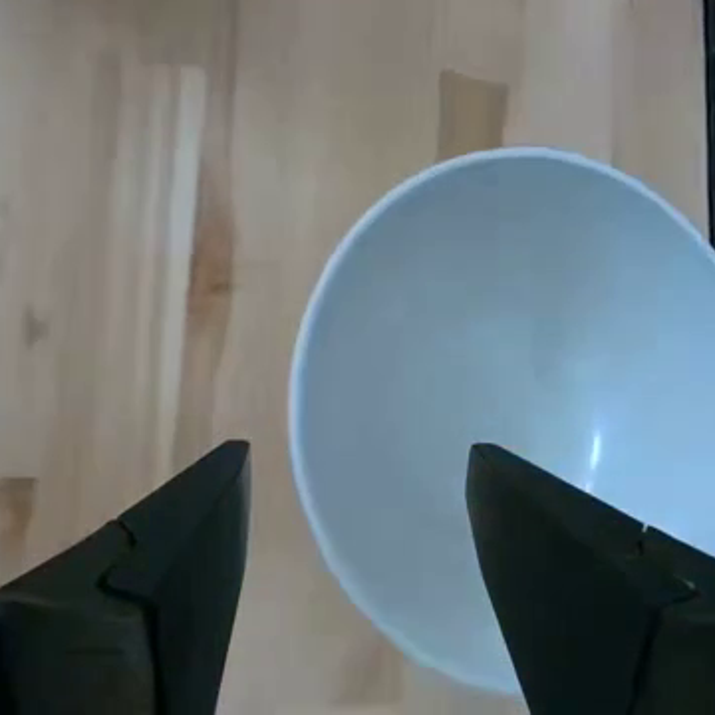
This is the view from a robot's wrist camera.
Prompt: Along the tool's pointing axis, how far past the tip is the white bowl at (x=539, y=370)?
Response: 121 mm.

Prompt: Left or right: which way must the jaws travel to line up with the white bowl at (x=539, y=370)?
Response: Right.

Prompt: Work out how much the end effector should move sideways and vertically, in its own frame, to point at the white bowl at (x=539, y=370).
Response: Right 71 mm, down 26 mm.

